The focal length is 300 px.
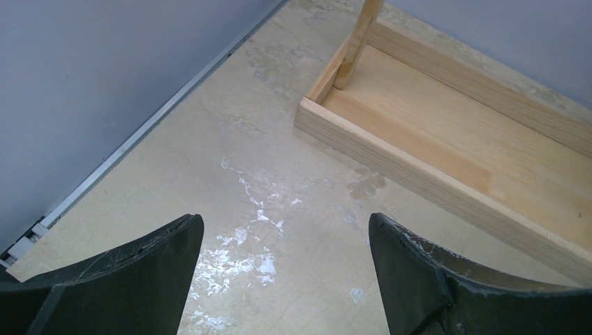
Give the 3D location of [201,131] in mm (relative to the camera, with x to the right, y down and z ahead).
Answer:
(-137, -54, 414)

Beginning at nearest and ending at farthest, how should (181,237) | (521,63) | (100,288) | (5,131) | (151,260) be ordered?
(100,288), (151,260), (181,237), (5,131), (521,63)

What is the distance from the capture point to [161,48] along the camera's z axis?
1.330 ft

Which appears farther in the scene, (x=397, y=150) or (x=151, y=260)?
(x=397, y=150)

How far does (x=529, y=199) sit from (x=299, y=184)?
34.3 centimetres

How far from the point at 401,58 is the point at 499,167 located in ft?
0.781

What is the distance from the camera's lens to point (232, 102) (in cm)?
44.1

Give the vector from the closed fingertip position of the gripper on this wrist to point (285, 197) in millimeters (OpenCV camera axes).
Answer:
(-12, 11, 242)

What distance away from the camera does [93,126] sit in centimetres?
37.5

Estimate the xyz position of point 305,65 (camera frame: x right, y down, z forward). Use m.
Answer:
(0.008, -0.172, 0.493)

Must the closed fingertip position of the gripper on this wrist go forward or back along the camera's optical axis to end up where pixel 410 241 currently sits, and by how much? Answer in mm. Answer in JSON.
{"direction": "back", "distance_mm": 45}

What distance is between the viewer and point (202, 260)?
1.130 ft

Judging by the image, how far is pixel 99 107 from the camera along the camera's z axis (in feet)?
1.202

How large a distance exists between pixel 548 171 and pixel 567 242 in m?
0.149

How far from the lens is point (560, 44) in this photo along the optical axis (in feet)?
1.670

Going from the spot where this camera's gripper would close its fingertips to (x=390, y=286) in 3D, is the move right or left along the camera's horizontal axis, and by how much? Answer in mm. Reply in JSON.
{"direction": "right", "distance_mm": 42}

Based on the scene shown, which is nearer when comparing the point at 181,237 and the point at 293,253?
the point at 181,237

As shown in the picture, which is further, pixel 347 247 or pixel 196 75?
pixel 196 75

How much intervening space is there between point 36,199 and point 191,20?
0.304m

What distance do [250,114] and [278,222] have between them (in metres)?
0.165

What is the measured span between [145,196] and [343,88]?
32.2 centimetres

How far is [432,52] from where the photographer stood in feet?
1.593

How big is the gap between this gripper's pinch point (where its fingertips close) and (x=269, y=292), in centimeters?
22.5

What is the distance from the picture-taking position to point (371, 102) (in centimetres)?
47.5

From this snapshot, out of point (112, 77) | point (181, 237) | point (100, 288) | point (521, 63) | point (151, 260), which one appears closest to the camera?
point (100, 288)

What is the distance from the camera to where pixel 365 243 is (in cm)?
38.0

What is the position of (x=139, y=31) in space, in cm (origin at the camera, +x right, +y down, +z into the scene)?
(-19.5, -16.8, 35.9)
